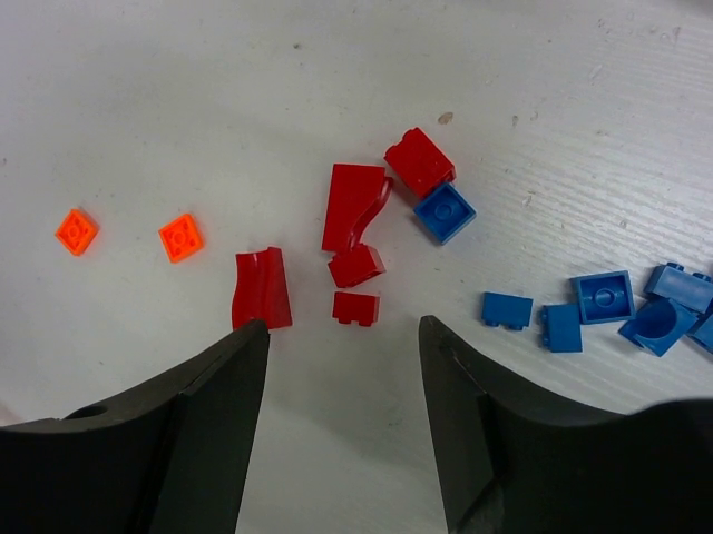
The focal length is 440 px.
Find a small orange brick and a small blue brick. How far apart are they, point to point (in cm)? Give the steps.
Small orange brick: at (182, 238), depth ~ 18.9 cm
Small blue brick: at (443, 211), depth ~ 15.5 cm
Gap in the image plane ~ 10.6 cm
Depth gap = 18.9 - 15.5 = 3.4 cm
Straight-line distance = sqrt(gap in the image plane**2 + depth gap**2) = sqrt(10.6**2 + 3.4**2) = 11.1 cm
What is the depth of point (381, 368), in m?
0.166
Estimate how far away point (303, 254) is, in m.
0.176
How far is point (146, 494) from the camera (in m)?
0.065
